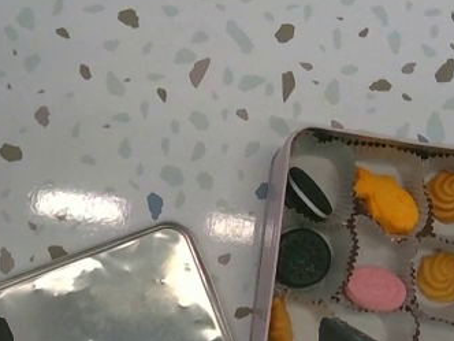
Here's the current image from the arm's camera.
Would the pink cookie seen at 372,289 have to move leftward in the picture to reach its centre?
Yes
To tow the pink cookie seen at 372,289 toward the nearer side edge of the picture, do you pull it left?
No
Starting from the middle of the photo, should the arm slide right or left to avoid the black cookie seen at 306,255?
Left
